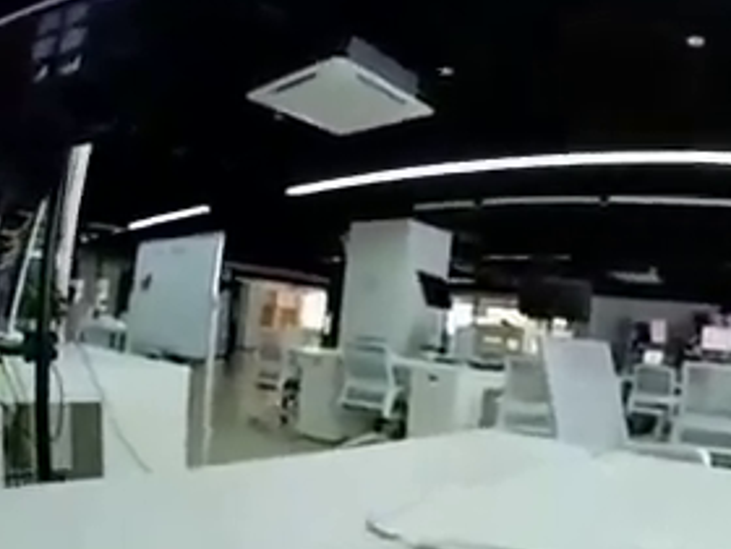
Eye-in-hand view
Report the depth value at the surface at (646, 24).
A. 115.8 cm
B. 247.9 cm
B.
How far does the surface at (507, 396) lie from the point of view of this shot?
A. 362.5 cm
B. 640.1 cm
A.
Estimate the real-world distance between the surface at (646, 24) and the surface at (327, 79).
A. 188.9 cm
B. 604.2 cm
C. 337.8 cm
A.
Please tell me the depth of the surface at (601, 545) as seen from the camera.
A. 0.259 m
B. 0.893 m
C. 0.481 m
C.
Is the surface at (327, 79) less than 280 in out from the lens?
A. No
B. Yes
B.
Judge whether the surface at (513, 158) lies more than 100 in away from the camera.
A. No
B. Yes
B.
